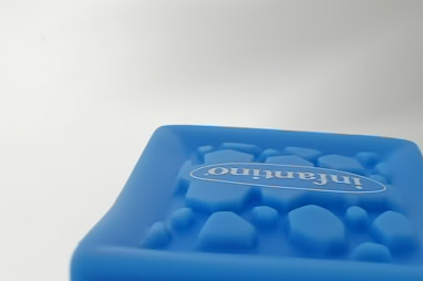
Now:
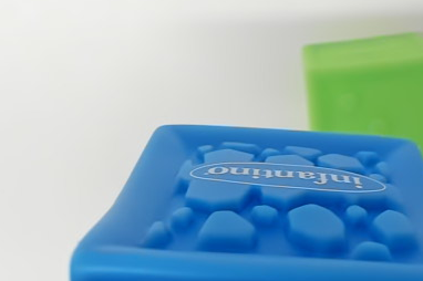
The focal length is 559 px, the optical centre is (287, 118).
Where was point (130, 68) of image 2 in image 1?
[353, 64]
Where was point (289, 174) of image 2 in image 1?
moved
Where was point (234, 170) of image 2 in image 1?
moved
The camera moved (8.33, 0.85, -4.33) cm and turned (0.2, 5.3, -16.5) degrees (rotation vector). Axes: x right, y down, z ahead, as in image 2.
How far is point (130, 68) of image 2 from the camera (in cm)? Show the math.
Match in image 1: (353, 64)
Lens distortion: small
With the camera's turn undone = (353, 64) rotated by (-0.2, -5.3, 16.5) degrees = (314, 80)
Disparity in x = 314 - 130 = 184 px
Pixels from centre = 314 - 287 = 27 px
Depth = (focal length · move right - pixels from centre · move ahead) / disparity = (559 · 8.33 - 27 · (-4.33)) / 184 = (4656.47 - (-116.91)) / 184 = 4773.38 / 184 = 25.9 cm
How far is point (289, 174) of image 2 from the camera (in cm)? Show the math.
Match in image 1: it moved, so can't triangulate
Depth by eye ≈ 9.3 cm
